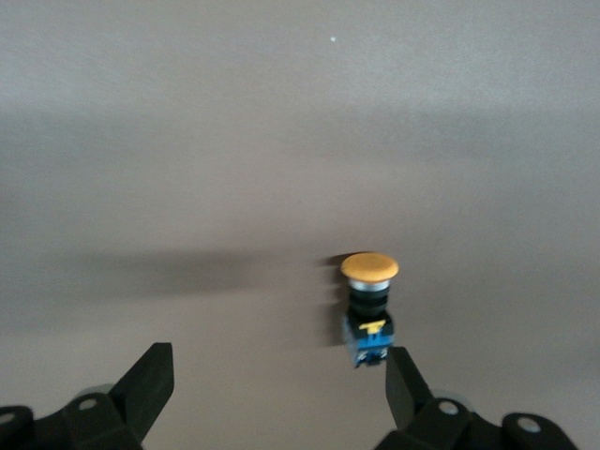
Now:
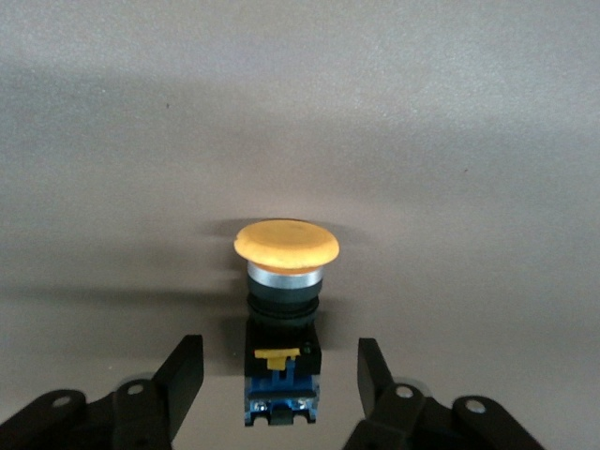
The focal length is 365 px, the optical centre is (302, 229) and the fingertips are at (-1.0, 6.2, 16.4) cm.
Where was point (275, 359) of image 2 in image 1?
[372, 328]
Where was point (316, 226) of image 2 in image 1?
[384, 256]
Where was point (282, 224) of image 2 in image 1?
[365, 256]
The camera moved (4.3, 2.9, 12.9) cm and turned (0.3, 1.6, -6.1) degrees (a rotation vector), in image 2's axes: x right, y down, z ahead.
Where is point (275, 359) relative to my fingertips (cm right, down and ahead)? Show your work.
In image 1: (372, 328)
Lens distortion: small
Without the rotation = (372, 328) rotated by (-0.3, -1.6, 6.1) degrees = (351, 336)
Disparity in x = 351 - 275 = 76 px
Pixels from centre = 351 - 302 = 49 px
Depth = (focal length × move right - pixels from centre × move ahead) / disparity = (365 × 4.3 - 49 × 12.9) / 76 = (1569.5 - 632.1) / 76 = 937.4 / 76 = 12.3 cm
Right of the camera = (x - centre x) × depth / focal length = (275 - 302) × 12.3 / 365 = -0.9 cm
Down from the camera = (y - centre y) × depth / focal length = (359 - 229) × 12.3 / 365 = 4.4 cm
Offset = (right, down, depth) - fingertips = (-0.9, 4.4, 12.3) - (-1.0, 6.2, 16.4) = (0.1, -1.8, -4.1) cm
Between the fingers? no
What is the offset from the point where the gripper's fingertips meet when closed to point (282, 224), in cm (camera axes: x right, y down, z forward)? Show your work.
In image 1: (365, 256)
Lens distortion: small
Without the rotation = (365, 256) rotated by (-0.3, -1.6, 6.1) degrees = (351, 264)
Disparity in x = 351 - 282 = 69 px
Pixels from centre = 351 - 302 = 49 px
Depth = (focal length × move right - pixels from centre × move ahead) / disparity = (365 × 4.3 - 49 × 12.9) / 69 = (1569.5 - 632.1) / 69 = 937.4 / 69 = 13.6 cm
Right of the camera = (x - centre x) × depth / focal length = (282 - 302) × 13.6 / 365 = -0.7 cm
Down from the camera = (y - centre y) × depth / focal length = (224 - 229) × 13.6 / 365 = -0.2 cm
Offset = (right, down, depth) - fingertips = (-0.7, -0.2, 13.6) - (-1.0, 6.2, 16.4) = (0.3, -6.4, -2.8) cm
Between the fingers? no
